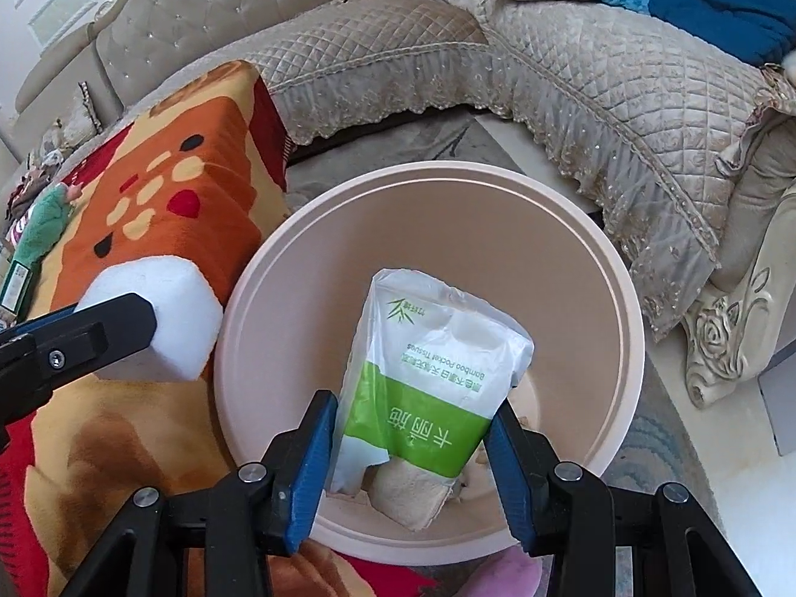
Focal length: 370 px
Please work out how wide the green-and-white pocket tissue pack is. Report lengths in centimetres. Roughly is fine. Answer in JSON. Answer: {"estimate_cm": 5}
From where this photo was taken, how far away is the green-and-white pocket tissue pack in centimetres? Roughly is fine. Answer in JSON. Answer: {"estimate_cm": 11}
